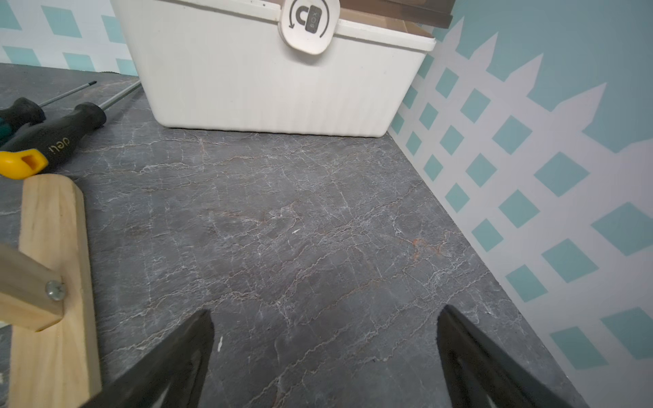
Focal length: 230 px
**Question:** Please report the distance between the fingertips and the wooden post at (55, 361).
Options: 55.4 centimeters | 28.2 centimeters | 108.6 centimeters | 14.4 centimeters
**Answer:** 14.4 centimeters

